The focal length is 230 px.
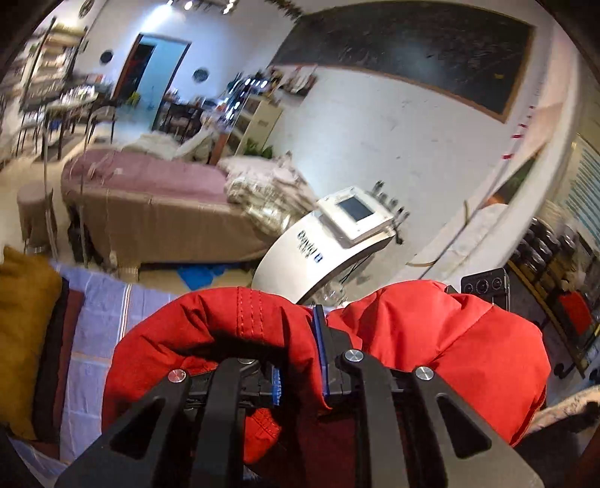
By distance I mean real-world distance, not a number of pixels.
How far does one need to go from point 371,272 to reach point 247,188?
969 mm

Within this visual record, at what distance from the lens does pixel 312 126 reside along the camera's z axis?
6.192 ft

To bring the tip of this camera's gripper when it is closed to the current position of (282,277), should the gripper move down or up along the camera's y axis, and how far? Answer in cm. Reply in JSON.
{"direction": "down", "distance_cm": 9.8}

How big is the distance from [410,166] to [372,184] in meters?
0.294

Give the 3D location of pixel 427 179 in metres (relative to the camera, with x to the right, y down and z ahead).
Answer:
(0.717, -0.415, 1.123)

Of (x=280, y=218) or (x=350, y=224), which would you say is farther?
(x=280, y=218)

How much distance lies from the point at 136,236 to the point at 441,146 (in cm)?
188.0

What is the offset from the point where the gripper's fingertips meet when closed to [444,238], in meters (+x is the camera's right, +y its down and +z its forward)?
(0.581, -0.093, 0.676)

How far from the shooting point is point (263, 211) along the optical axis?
151.9 centimetres

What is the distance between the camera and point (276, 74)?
241.0 cm

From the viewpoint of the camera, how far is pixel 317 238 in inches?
45.58

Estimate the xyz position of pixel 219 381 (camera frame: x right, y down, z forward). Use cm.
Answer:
(-2.7, 4.3, 6.5)

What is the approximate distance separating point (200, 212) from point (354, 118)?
131.4 centimetres

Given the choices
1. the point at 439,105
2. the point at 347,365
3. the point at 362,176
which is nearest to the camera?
the point at 347,365

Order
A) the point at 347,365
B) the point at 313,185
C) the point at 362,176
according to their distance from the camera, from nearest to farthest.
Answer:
the point at 347,365, the point at 362,176, the point at 313,185

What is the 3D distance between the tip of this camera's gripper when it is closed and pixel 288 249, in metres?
1.090

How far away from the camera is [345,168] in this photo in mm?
1594

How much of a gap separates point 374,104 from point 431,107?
1.556 ft

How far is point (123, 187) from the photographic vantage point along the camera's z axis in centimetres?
97.1

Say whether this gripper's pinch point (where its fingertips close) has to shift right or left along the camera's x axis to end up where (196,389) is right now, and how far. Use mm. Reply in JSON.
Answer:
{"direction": "left", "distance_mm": 36}

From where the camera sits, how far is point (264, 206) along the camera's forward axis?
59.99 inches

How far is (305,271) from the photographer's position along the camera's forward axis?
3.684 feet

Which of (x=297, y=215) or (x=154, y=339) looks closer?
(x=154, y=339)

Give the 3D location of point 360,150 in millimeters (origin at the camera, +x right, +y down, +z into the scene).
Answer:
(419, -724, 1496)

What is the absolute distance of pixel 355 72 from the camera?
1514 millimetres

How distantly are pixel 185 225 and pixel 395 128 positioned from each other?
1.481 m

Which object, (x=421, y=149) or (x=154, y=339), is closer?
(x=154, y=339)
